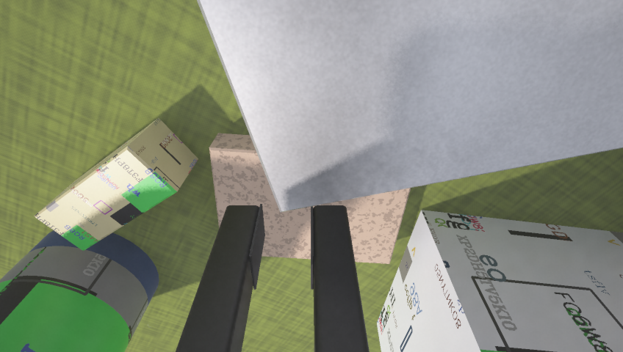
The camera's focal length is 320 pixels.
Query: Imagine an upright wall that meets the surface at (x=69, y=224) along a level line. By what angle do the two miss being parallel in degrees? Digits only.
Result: 90
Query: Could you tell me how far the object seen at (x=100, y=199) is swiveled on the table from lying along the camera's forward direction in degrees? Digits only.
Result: 54
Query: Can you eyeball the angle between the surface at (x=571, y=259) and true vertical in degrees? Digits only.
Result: 0
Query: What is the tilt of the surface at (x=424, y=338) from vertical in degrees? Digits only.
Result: 0
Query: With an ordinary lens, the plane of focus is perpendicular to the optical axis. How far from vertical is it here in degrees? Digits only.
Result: 57
